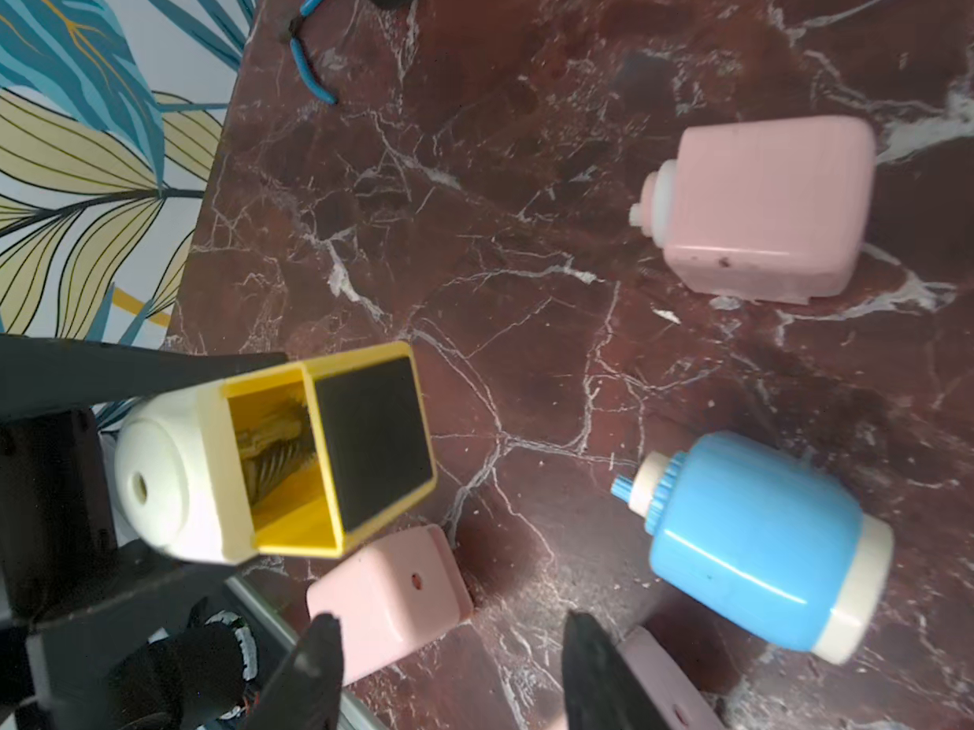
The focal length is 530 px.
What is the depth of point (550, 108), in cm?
33.5
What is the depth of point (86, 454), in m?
0.183
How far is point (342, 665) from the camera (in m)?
0.094
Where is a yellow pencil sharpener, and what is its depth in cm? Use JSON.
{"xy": [275, 461], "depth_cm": 17.5}
